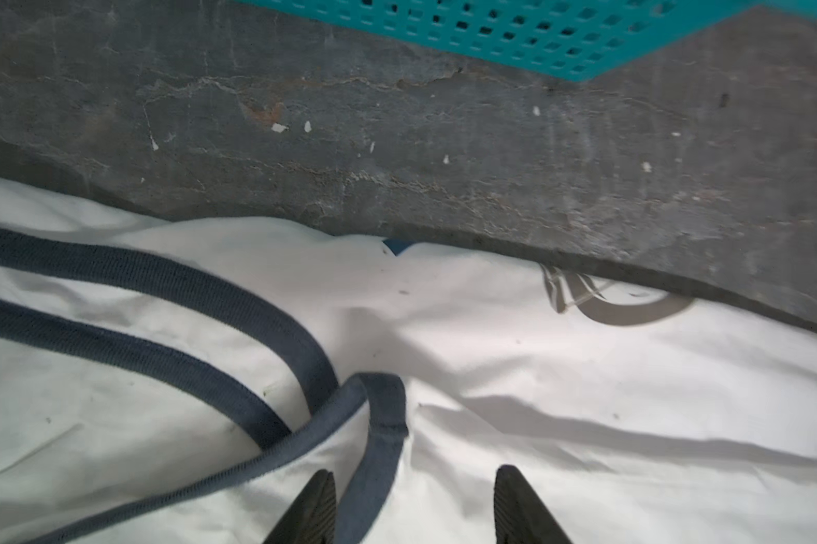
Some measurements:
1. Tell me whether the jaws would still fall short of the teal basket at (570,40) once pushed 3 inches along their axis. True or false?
true
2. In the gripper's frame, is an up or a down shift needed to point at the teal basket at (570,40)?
up
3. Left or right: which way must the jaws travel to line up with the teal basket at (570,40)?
right
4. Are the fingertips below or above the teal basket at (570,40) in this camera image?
below
